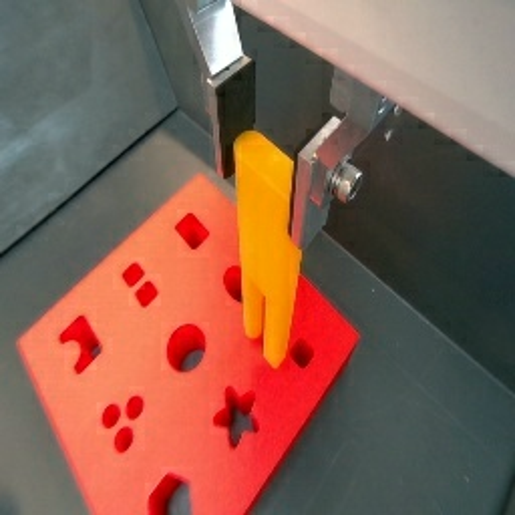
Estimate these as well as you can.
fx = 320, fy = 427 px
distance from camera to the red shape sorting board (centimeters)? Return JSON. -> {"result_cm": 27.1}
